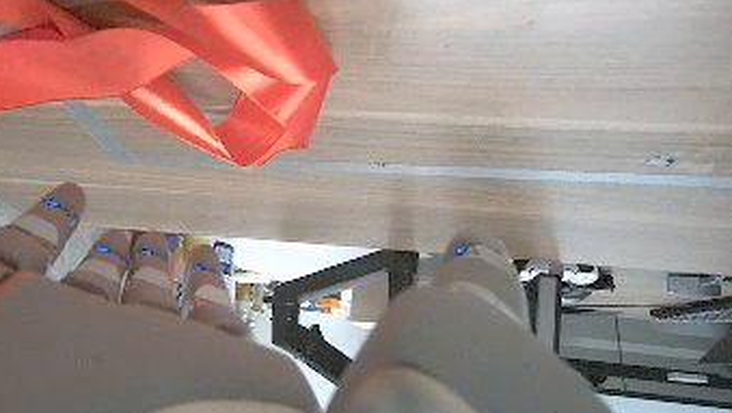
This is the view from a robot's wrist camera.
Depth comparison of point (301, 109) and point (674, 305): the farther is point (674, 305).
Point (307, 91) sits twenty-six centimetres from the camera.
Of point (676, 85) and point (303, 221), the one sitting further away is point (303, 221).
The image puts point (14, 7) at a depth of twenty-one centimetres.
